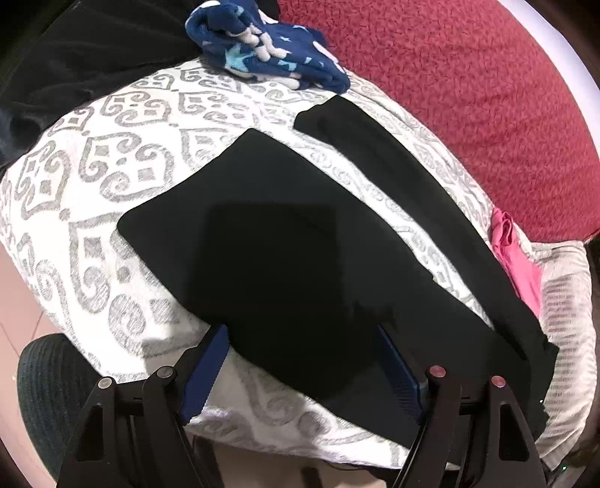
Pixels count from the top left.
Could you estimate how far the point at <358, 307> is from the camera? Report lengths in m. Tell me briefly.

The point at <358, 307> sits 0.159 m from the camera.

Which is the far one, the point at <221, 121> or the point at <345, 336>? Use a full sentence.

As for the point at <221, 121> and the point at <345, 336>, the farther away is the point at <221, 121>.

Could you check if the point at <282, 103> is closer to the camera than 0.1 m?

nope

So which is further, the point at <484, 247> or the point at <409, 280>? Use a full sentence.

Given the point at <484, 247> and the point at <409, 280>, the farther one from the lens is the point at <484, 247>.

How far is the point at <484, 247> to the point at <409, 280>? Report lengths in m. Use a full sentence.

A string stretched from the point at <484, 247> to the point at <409, 280> would measure 0.245 m.

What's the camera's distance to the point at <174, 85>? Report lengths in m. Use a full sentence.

Relative to the camera, the point at <174, 85> sits at a depth of 0.187 m.

